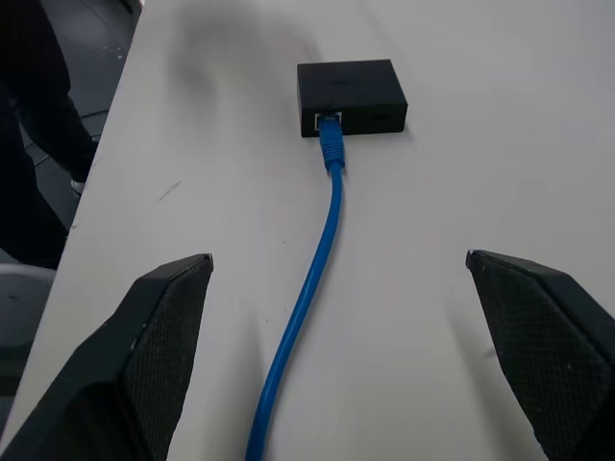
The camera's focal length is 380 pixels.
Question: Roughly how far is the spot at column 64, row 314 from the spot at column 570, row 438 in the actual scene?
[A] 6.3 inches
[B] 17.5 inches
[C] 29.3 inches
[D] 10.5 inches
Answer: [A] 6.3 inches

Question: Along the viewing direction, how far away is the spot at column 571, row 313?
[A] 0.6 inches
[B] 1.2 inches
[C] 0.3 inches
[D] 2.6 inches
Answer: [D] 2.6 inches

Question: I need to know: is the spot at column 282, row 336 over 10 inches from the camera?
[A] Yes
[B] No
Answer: [B] No

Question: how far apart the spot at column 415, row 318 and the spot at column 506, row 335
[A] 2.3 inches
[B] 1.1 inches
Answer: [A] 2.3 inches

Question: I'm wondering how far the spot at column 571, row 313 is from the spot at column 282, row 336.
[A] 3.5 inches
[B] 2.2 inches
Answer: [A] 3.5 inches

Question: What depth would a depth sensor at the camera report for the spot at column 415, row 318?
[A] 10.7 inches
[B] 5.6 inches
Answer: [B] 5.6 inches

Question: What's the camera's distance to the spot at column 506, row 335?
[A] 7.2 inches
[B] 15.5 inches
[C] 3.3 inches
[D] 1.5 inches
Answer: [C] 3.3 inches

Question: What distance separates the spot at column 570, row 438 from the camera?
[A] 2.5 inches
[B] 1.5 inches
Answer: [A] 2.5 inches

